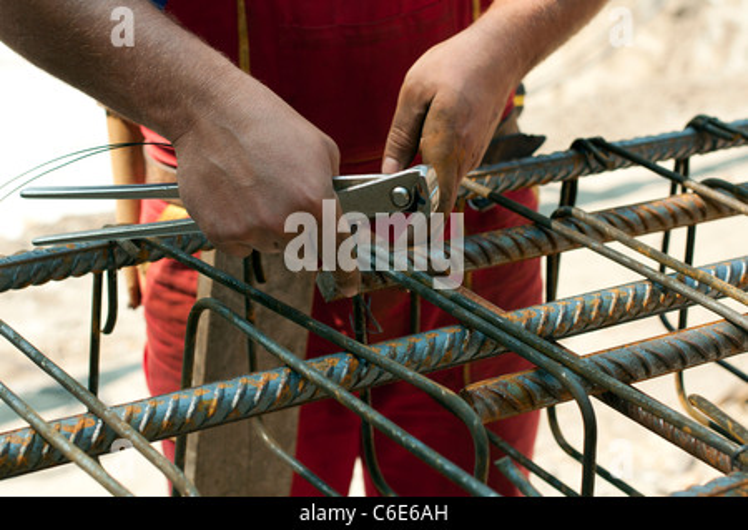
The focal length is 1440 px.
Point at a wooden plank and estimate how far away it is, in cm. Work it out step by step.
Pixel: (230, 359)
Endpoints: (235, 495), (263, 256)
Apparent span = √((263 − 235)² + (495 − 256)²) = 241 px
True span ≈ 19.7 cm
Depth = focal length × true span ÷ apparent span = 1440 × 19.7 ÷ 241 = 117.7 cm
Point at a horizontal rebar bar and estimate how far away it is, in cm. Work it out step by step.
Pixel: (554, 241)
Endpoints: (364, 278), (747, 188)
Apparent span = √((747 − 364)² + (278 − 188)²) = 393 px
True span ≈ 27.6 cm
Depth = focal length × true span ÷ apparent span = 1440 × 27.6 ÷ 393 = 101.1 cm
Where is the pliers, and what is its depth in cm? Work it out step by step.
Pixel: (348, 195)
Endpoints: (22, 195), (437, 188)
Apparent span = √((437 − 22)² + (195 − 188)²) = 415 px
True span ≈ 26.2 cm
Depth = focal length × true span ÷ apparent span = 1440 × 26.2 ÷ 415 = 90.9 cm
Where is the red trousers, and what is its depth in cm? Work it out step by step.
Pixel: (393, 399)
Endpoints: (150, 339), (536, 416)
Apparent span = √((536 − 150)² + (416 − 339)²) = 394 px
True span ≈ 34.7 cm
Depth = focal length × true span ÷ apparent span = 1440 × 34.7 ÷ 394 = 126.8 cm
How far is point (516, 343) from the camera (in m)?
0.885
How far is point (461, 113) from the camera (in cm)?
96.5
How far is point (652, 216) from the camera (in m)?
1.037
